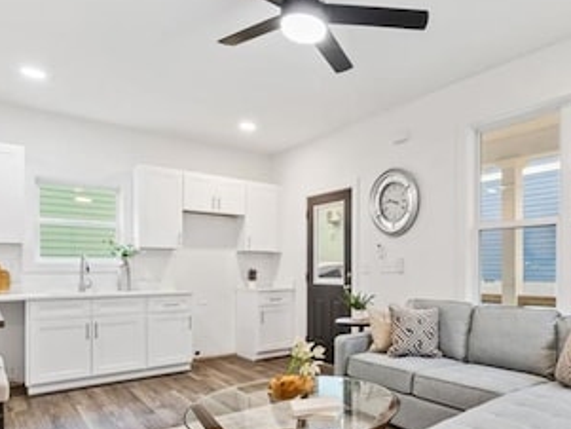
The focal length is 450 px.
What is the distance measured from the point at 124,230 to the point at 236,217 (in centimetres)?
131

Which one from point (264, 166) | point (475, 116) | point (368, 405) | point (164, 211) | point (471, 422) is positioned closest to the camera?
point (471, 422)

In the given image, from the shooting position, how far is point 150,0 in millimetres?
3171

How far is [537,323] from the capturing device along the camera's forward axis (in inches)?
106

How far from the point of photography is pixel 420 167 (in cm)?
420

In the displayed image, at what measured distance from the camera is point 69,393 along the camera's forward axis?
459 centimetres

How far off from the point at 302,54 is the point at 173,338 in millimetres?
3261

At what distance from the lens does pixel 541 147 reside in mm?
3275

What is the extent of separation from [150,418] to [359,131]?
341cm

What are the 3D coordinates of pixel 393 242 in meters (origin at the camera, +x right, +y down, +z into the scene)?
(1.13, 0.28, 4.43)

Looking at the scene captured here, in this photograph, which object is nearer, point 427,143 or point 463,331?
point 463,331

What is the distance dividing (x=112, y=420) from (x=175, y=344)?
1479 millimetres

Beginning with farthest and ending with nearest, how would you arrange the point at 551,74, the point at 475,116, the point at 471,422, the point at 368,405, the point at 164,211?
1. the point at 164,211
2. the point at 475,116
3. the point at 551,74
4. the point at 368,405
5. the point at 471,422

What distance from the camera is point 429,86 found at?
4041 millimetres

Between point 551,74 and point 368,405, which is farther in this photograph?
point 551,74

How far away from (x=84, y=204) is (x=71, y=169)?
0.38 meters

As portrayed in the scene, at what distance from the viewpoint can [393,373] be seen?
3.00 m

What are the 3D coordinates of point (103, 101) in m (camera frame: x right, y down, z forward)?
(-1.66, -1.07, 5.08)

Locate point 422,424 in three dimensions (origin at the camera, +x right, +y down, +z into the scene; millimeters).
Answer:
(902, 1380, 2729)

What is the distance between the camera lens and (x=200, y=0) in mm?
3086

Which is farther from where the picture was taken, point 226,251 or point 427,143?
point 226,251

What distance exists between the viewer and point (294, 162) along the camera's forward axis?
6.24 metres

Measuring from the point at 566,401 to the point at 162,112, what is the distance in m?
4.68
